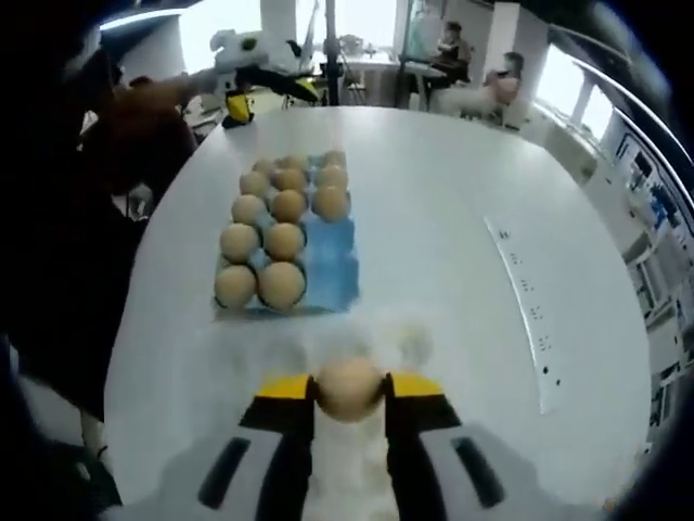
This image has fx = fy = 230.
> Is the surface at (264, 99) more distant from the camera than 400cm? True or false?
false
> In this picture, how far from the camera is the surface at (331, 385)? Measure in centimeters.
Roughly 9.9cm.
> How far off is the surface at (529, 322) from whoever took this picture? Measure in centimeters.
Around 21.4cm.
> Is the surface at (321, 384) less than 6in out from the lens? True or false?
true
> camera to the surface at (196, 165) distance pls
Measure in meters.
0.377m, roughly.
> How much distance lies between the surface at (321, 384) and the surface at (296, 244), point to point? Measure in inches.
Roughly 5.4in.
